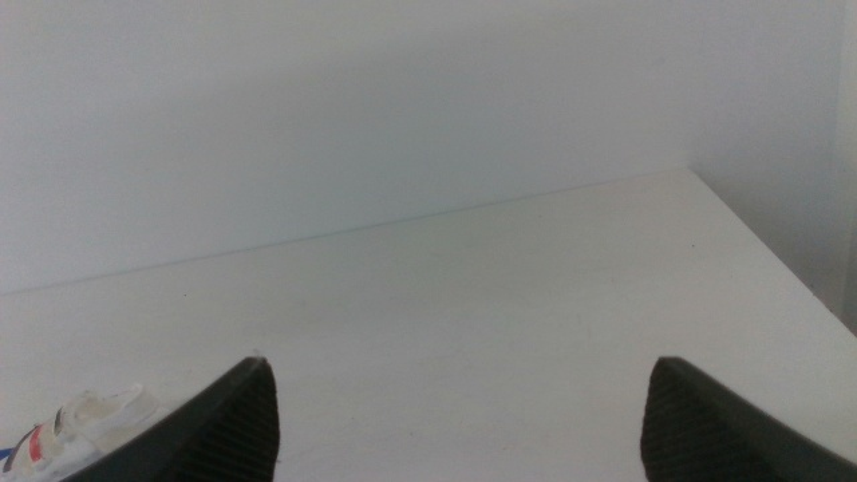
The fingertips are 175 millimetres off the table.
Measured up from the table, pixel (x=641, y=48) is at 126 millimetres.
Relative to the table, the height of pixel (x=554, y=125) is 70 millimetres.
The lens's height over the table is 256 millimetres.
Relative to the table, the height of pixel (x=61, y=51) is 239 millimetres.
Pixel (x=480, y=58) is 149 millimetres above the table.
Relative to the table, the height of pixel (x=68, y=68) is 223 millimetres.
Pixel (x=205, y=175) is 91 millimetres above the table.
